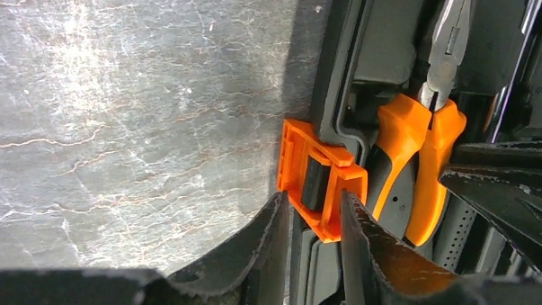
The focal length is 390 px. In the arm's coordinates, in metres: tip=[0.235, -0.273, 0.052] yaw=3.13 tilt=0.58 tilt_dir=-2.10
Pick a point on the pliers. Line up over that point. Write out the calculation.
Pliers: at (423, 122)
Spot straight below the gripper: (306, 188)
Gap right in the image ~ 0.050 m
Gap up in the image ~ 0.025 m
Image right, in the arm's axes = (cos(yaw), sin(yaw)) = (cos(3.13), sin(3.13)) = (-1.000, 0.012)
Image up, in the arm's axes = (-sin(yaw), cos(yaw)) = (-0.012, -1.000)
Move = gap right * image right + gap up * image up = 0.050 * (-1.000, 0.012) + 0.025 * (-0.012, -1.000) = (-0.050, -0.024) m
Target = tip + move = (0.235, -0.273) + (-0.050, -0.024) = (0.185, -0.297) m
Distance to move = sqrt((-0.050)**2 + (-0.024)**2) = 0.055 m
Lined up before the move (within 0.02 m)? 0.055 >= 0.02, so no
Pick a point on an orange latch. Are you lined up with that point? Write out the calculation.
Orange latch: at (304, 151)
Spot straight below the gripper: (306, 188)
Gap right in the image ~ 0.002 m
Gap up in the image ~ 0.012 m
Image right, in the arm's axes = (cos(yaw), sin(yaw)) = (cos(3.13), sin(3.13)) = (-1.000, 0.012)
Image up, in the arm's axes = (-sin(yaw), cos(yaw)) = (-0.012, -1.000)
Move = gap right * image right + gap up * image up = 0.002 * (-1.000, 0.012) + 0.012 * (-0.012, -1.000) = (-0.002, -0.012) m
Target = tip + move = (0.235, -0.273) + (-0.002, -0.012) = (0.233, -0.285) m
Distance to move = sqrt((-0.002)**2 + (-0.012)**2) = 0.012 m
Lined up (within 0.02 m)? 0.012 < 0.02, so yes
